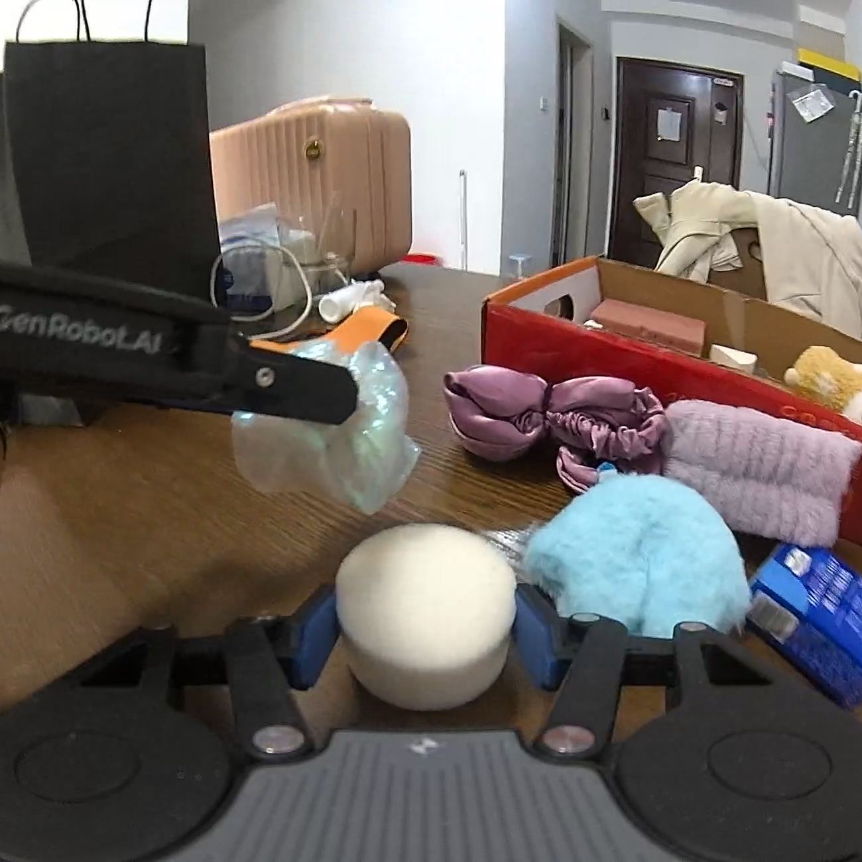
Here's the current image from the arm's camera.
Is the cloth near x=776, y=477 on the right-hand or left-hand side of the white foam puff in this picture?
Right

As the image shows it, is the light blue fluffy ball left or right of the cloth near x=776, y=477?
Left

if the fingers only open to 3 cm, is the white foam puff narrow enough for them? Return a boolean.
False

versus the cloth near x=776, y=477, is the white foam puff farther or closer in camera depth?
Closer

